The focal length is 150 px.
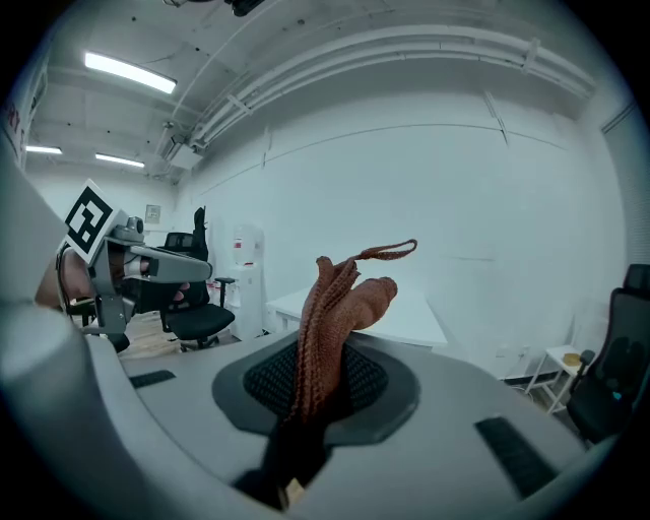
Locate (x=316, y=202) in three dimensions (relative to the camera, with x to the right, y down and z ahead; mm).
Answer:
(-75, -493, 1377)

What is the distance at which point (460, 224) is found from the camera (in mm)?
870

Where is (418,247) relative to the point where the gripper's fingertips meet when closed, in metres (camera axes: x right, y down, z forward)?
(0.691, -0.115, 0.905)

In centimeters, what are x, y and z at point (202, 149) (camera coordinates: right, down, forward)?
(-245.1, -213.8, 223.8)

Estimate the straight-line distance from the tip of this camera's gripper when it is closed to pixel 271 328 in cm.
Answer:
188.3

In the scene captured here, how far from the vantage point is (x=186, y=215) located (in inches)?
117.17

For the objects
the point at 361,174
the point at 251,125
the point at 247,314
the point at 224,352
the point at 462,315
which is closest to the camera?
the point at 224,352

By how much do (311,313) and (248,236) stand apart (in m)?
1.716

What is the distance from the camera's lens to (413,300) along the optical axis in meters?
0.960

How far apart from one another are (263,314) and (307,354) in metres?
1.919

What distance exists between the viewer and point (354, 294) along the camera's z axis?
10.2 centimetres

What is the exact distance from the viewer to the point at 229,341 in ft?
4.773

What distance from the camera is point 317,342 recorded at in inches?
3.13

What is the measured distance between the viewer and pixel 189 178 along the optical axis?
3.072 m

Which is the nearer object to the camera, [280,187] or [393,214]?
[393,214]

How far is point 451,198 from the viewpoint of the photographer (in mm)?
891

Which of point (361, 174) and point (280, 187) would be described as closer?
point (361, 174)

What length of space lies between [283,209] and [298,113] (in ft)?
4.230

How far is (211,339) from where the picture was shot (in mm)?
1315

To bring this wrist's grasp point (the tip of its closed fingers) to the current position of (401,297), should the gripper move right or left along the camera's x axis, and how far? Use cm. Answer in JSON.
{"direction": "right", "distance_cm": 56.8}

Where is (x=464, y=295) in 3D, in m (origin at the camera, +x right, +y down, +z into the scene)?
(1.001, 0.280, 0.856)

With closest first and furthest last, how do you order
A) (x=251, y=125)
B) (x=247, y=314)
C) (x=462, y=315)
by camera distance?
1. (x=462, y=315)
2. (x=247, y=314)
3. (x=251, y=125)

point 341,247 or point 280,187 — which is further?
point 280,187

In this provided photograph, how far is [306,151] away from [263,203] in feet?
2.478

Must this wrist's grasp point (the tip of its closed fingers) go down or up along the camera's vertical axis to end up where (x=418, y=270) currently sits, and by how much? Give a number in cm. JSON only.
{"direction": "down", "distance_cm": 5.4}

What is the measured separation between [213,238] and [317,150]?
2.125 metres

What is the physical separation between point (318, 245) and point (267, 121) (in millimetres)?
2022
